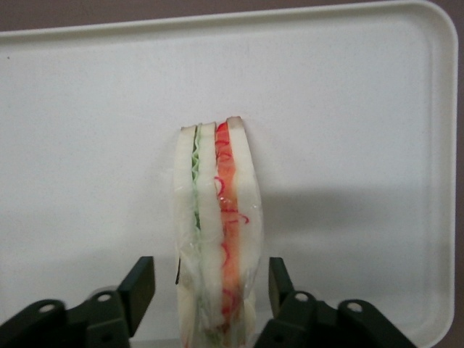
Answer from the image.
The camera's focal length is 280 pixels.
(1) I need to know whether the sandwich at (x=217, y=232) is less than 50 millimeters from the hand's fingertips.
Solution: Yes.
